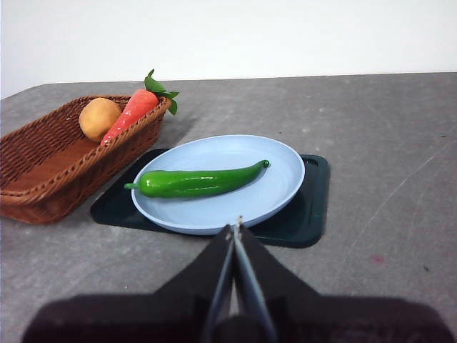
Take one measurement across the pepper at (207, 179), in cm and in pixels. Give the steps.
Actual size ≈ 15.4 cm
Edges: (125, 188), (258, 175)
Apparent size = √((258 − 125)² + (188 − 175)²) = 134 px
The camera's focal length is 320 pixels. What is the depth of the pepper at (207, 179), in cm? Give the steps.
Depth = focal length × actual size / apparent size = 320 × 15.4 / 134 = 36.8 cm
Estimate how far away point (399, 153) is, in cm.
41.1
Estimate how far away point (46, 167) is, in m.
0.478
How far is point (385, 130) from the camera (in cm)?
46.7
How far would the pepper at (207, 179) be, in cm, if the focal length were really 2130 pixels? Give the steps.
Depth = focal length × actual size / apparent size = 2130 × 15.4 / 134 = 244.8 cm
